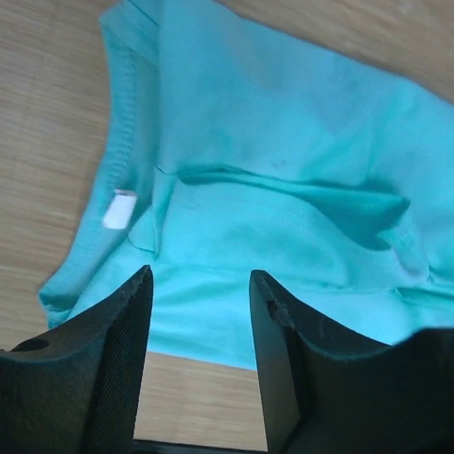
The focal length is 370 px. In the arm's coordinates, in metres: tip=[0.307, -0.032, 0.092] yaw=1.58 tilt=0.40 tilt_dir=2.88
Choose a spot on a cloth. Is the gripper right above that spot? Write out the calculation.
Cloth: pixel (281, 156)
Where the gripper would land: (192, 213)
Offset right in the image ≈ 0.045 m
Offset up in the image ≈ 0.031 m
Image right, in the arm's axes = (cos(yaw), sin(yaw)) = (cos(1.58), sin(1.58)) = (-0.009, 1.000)
Image up, in the arm's axes = (-sin(yaw), cos(yaw)) = (-1.000, -0.009)
Move = offset right · image right + offset up · image up = 0.045 · (-0.009, 1.000) + 0.031 · (-1.000, -0.009) = (-0.031, 0.045) m
Target = tip + move = (0.307, -0.032) + (-0.031, 0.045) = (0.276, 0.013) m
Distance to move = √((-0.031)² + 0.045²) = 0.055 m
Lined up (within 0.02 m)? 0.055 ≥ 0.02, so no
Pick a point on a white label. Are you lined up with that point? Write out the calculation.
White label: pixel (119, 213)
Where the gripper would land: (192, 213)
Offset right in the image ≈ -0.039 m
Offset up in the image ≈ -0.002 m
Image right, in the arm's axes = (cos(yaw), sin(yaw)) = (cos(1.58), sin(1.58)) = (-0.009, 1.000)
Image up, in the arm's axes = (-sin(yaw), cos(yaw)) = (-1.000, -0.009)
Move = offset right · image right + offset up · image up = -0.039 · (-0.009, 1.000) + (-0.002) · (-1.000, -0.009) = (0.002, -0.039) m
Target = tip + move = (0.307, -0.032) + (0.002, -0.039) = (0.309, -0.071) m
Distance to move = √(0.002² + (-0.039)²) = 0.039 m
Lined up (within 0.02 m)? 0.039 ≥ 0.02, so no
